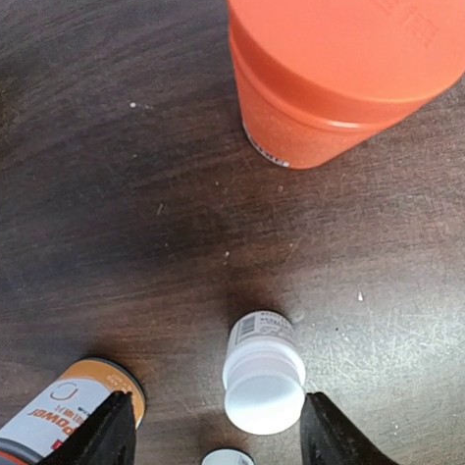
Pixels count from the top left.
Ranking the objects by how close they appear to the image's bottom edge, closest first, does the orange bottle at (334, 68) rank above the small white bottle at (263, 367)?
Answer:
no
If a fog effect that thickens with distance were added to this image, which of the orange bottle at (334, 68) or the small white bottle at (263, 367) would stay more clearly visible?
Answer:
the orange bottle
